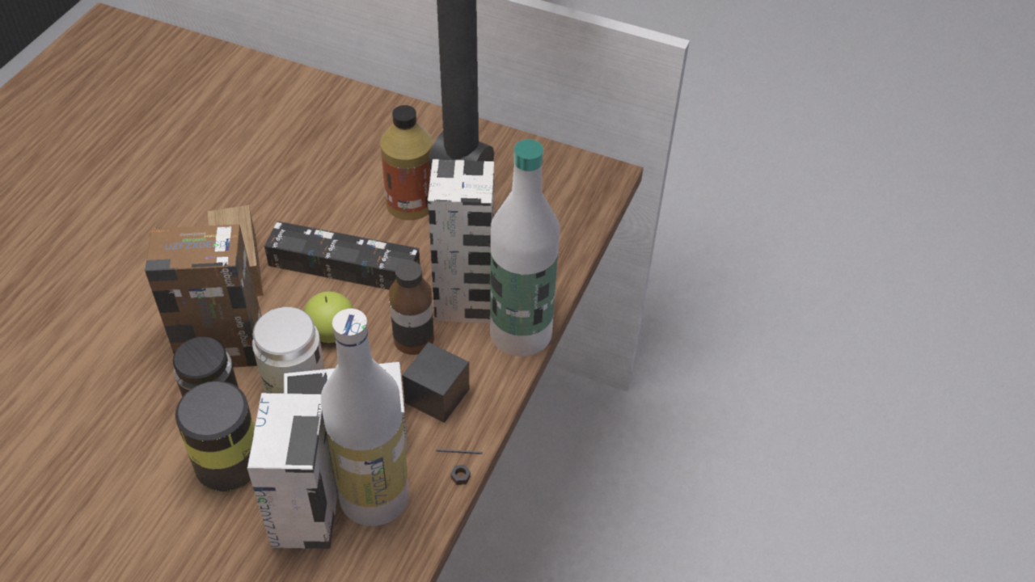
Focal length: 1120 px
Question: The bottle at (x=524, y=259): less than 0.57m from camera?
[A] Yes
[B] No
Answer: B

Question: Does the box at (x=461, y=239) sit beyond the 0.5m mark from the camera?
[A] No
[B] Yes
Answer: B

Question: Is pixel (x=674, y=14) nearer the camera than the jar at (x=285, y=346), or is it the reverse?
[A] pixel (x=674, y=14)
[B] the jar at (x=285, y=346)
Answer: B

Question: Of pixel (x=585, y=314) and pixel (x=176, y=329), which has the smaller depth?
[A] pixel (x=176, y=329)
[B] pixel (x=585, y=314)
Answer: A

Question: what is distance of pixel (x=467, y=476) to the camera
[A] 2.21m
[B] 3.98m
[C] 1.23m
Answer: C

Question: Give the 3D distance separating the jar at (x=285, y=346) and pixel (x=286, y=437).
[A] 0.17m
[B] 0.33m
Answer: A

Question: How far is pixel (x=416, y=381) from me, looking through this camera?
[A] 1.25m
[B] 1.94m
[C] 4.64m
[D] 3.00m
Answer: A

